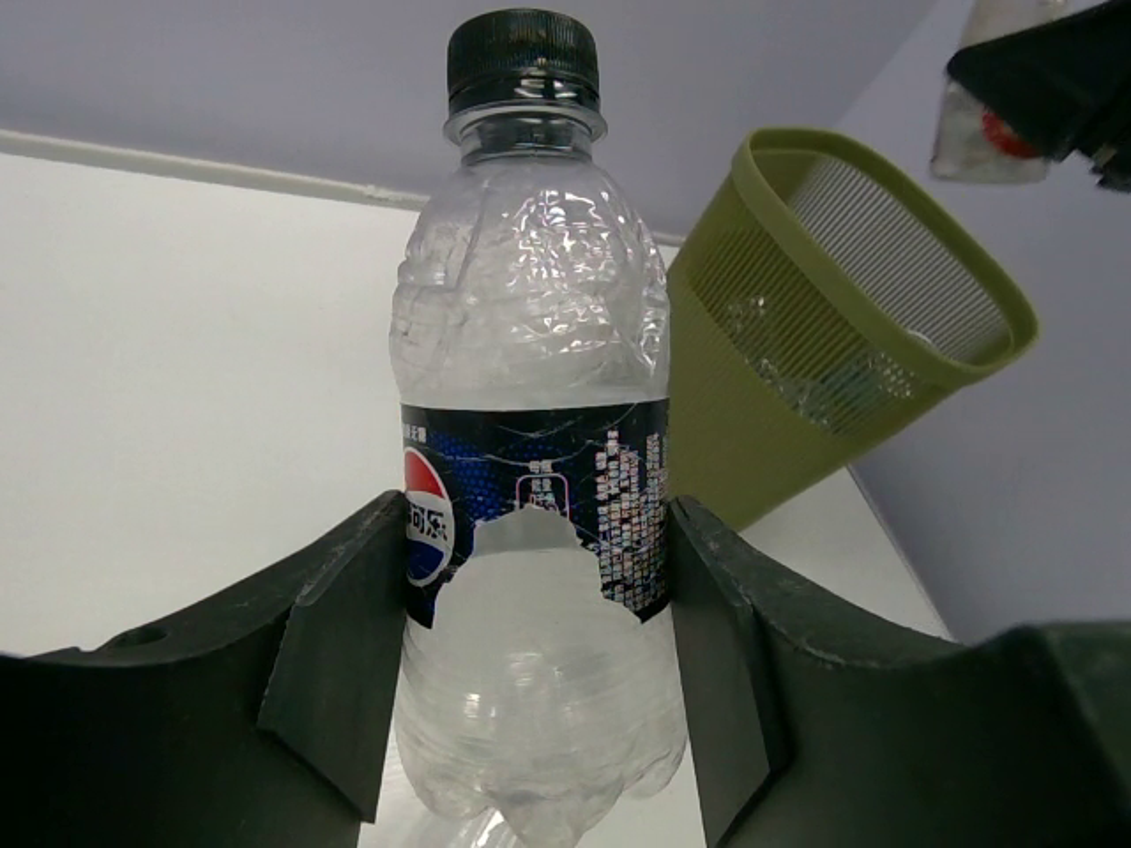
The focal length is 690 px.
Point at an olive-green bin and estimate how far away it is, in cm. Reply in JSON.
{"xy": [838, 304], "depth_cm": 43.5}
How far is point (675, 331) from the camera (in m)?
0.552
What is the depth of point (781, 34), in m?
0.780
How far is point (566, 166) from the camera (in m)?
0.131
